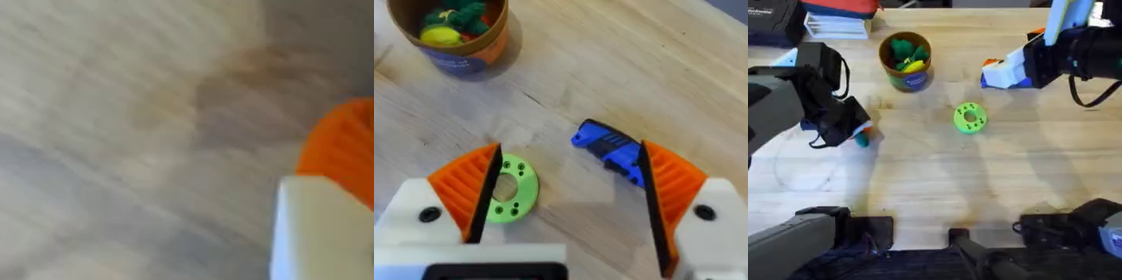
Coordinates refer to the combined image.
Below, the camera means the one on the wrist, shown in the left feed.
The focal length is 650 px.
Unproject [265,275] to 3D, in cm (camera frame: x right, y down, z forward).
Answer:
(2.8, 4.8, 23.3)

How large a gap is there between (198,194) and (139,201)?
0.063ft

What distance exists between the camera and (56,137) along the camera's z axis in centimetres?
20.3

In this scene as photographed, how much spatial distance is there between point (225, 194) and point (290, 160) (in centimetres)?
2.4

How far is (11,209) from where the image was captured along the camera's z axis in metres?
0.215

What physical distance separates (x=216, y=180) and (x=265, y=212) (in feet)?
0.069

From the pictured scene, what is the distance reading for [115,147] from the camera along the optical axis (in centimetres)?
20.6

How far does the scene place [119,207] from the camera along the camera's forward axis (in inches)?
8.53

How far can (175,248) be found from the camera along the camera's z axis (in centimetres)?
22.6

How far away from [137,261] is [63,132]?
0.178ft

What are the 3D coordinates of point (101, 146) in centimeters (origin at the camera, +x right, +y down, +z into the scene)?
(-2.6, 0.2, 20.5)

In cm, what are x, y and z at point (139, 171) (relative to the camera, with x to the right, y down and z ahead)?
(-1.5, 1.0, 21.0)

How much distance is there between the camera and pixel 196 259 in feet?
0.750

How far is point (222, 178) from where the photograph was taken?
0.213 metres

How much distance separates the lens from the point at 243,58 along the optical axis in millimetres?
192

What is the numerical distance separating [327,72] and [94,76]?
7.0cm

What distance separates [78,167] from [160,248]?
0.135ft

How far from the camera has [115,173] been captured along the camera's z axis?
21.0cm
